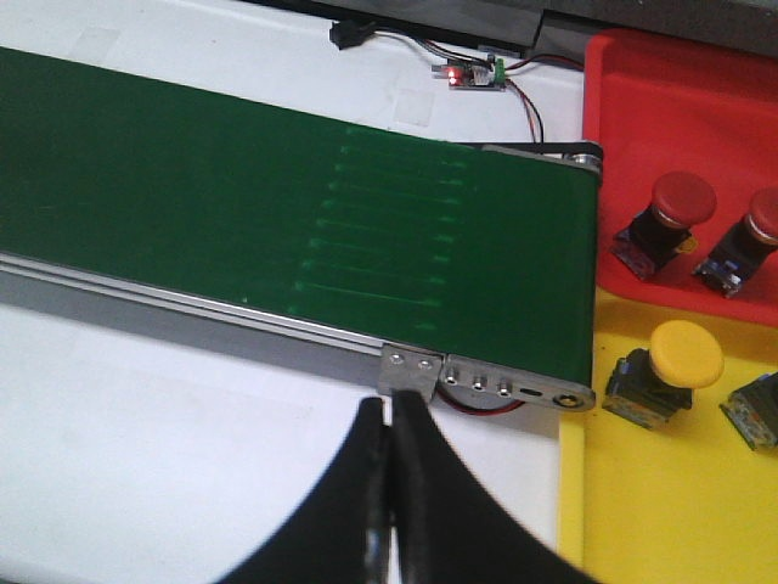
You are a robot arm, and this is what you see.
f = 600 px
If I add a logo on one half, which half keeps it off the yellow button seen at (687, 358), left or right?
left
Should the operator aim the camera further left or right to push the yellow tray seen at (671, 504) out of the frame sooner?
left
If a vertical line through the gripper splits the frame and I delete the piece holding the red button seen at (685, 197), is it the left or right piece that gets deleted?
right
